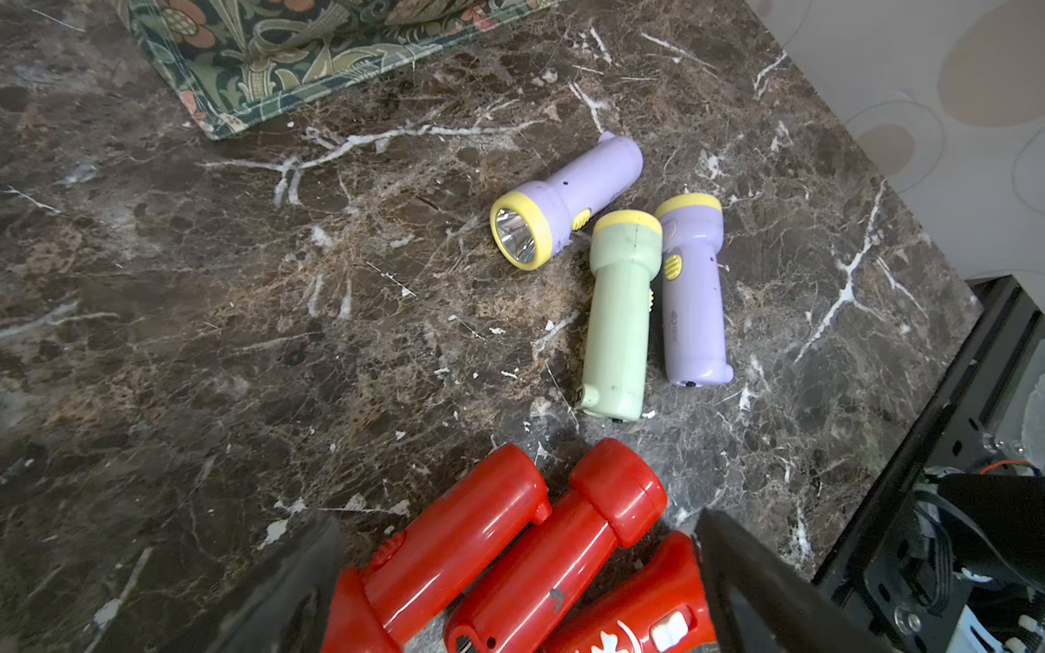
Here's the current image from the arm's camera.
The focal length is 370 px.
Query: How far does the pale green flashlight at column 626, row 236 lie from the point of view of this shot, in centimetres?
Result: About 22.5 cm from the camera.
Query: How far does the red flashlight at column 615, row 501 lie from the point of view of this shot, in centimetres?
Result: About 18.0 cm from the camera.
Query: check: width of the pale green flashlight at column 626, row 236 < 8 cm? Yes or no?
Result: yes
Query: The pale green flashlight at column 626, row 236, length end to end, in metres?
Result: Roughly 0.119 m.
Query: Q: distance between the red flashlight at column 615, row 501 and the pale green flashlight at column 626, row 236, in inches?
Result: Straight line: 5.6 in.
